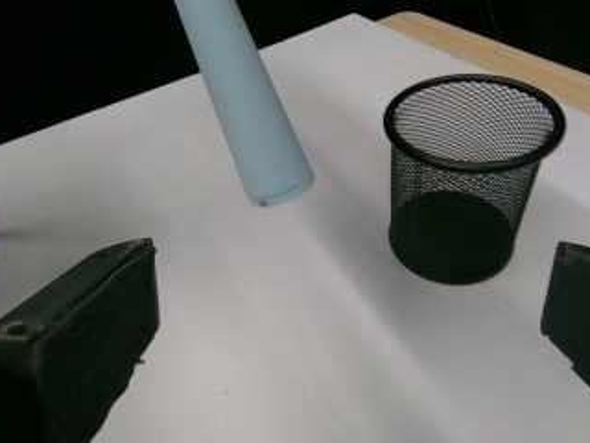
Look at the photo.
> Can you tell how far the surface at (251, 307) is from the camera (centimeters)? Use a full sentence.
The z-distance from the camera to the surface at (251, 307) is 26.5 cm.
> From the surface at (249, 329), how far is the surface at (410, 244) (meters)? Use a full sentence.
A string stretched from the surface at (249, 329) to the surface at (410, 244) would measure 0.114 m.
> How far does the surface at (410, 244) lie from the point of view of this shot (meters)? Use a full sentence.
The camera sees the surface at (410, 244) at a depth of 0.247 m.
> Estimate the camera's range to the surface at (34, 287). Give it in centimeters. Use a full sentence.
Along the camera's viewing axis, the surface at (34, 287) is 31.2 cm out.
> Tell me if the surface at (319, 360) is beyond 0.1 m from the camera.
Yes
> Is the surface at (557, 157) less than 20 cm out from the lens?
No
